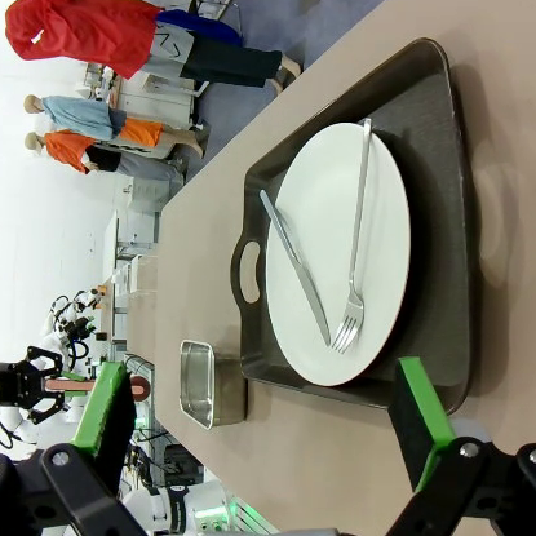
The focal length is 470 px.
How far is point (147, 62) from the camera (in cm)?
233.4
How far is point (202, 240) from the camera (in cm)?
94.1
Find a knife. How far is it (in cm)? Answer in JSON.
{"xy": [304, 277], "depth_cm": 50.8}
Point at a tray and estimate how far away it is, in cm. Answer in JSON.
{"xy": [407, 96], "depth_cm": 40.1}
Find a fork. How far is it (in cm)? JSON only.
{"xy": [353, 317], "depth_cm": 42.4}
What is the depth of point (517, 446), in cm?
26.3
